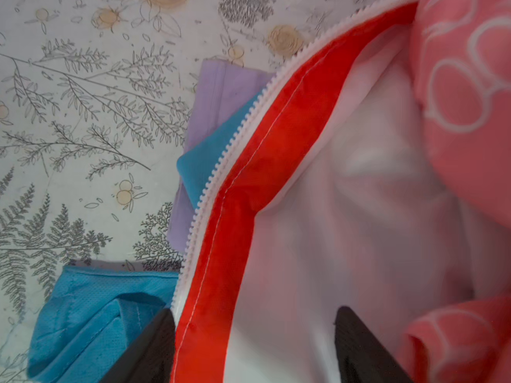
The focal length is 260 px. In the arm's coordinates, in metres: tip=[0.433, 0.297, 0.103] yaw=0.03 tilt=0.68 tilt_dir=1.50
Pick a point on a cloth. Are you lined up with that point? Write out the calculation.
Cloth: at (100, 308)
Spot straight below the gripper: (242, 281)
Error right in the image ≈ -0.091 m
Error up in the image ≈ -0.013 m
Image right, in the arm's axes = (cos(yaw), sin(yaw)) = (cos(0.03), sin(0.03)) = (1.000, 0.030)
Image up, in the arm's axes = (-sin(yaw), cos(yaw)) = (-0.030, 1.000)
Move = error right × image right + error up × image up = -0.091 × (1.000, 0.030) + (-0.013) × (-0.030, 1.000) = (-0.091, -0.016) m
Goal = tip + move = (0.433, 0.297) + (-0.091, -0.016) = (0.342, 0.281) m
Length of the move = √((-0.091)² + (-0.016)²) = 0.092 m
Lined up (within 0.02 m)? 0.092 ≥ 0.02, so no
